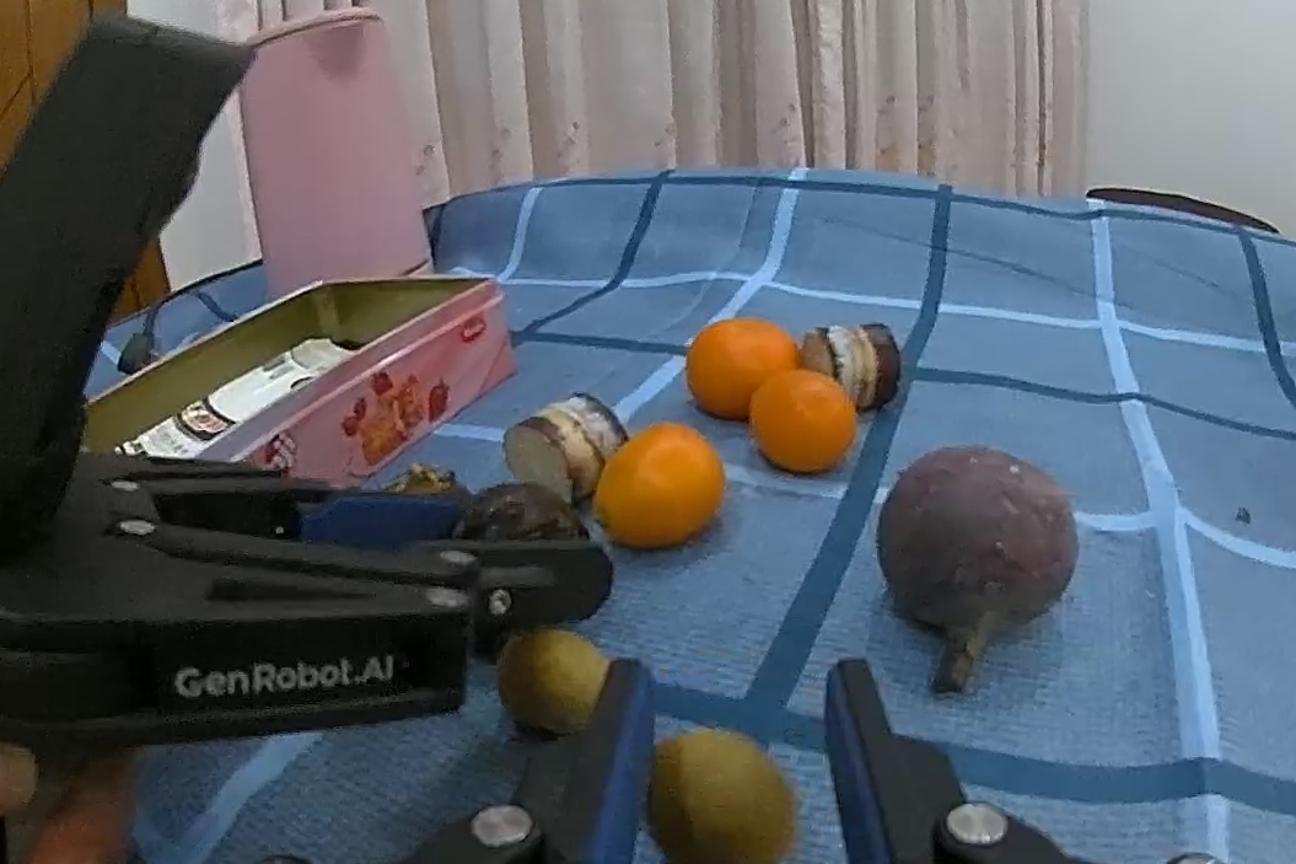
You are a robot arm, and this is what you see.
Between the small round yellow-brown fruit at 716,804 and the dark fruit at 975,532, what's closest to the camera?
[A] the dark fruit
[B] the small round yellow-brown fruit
[B] the small round yellow-brown fruit
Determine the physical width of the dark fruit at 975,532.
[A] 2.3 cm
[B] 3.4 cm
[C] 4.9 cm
[C] 4.9 cm
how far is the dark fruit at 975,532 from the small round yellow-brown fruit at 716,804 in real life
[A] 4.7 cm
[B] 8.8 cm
[B] 8.8 cm
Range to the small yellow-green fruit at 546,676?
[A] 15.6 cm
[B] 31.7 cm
[A] 15.6 cm
